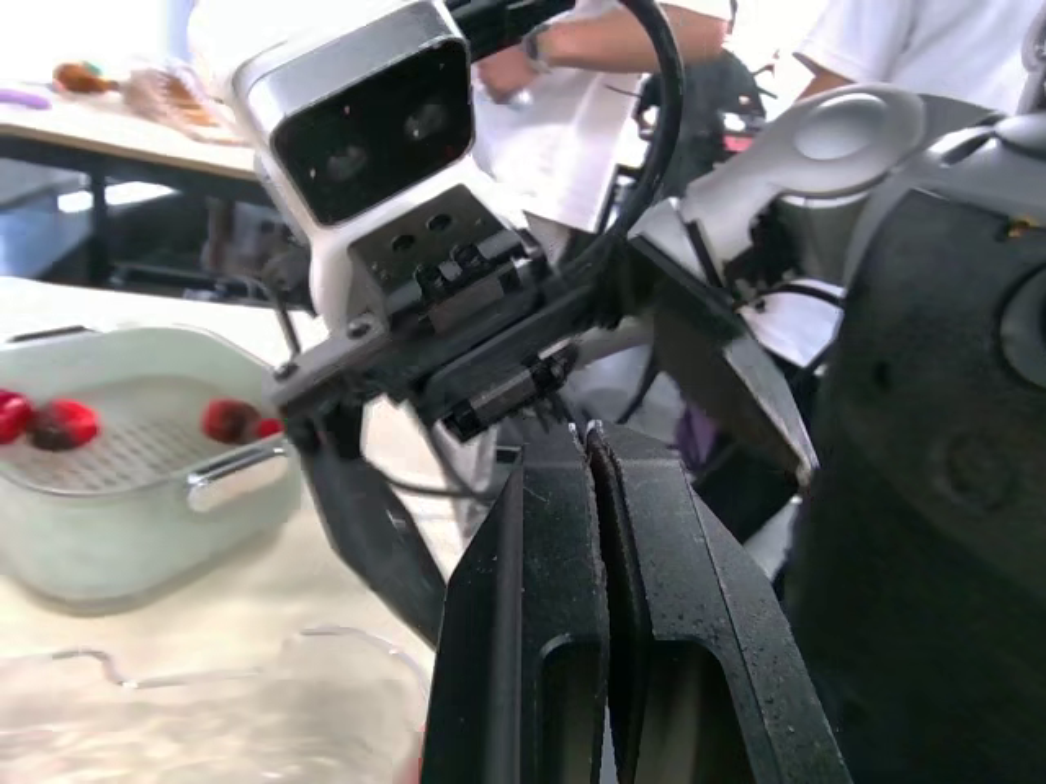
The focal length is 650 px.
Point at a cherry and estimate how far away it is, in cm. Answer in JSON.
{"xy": [62, 425], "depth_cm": 32.6}
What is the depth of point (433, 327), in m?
0.15
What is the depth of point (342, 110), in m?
0.12
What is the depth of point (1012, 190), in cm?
20.6
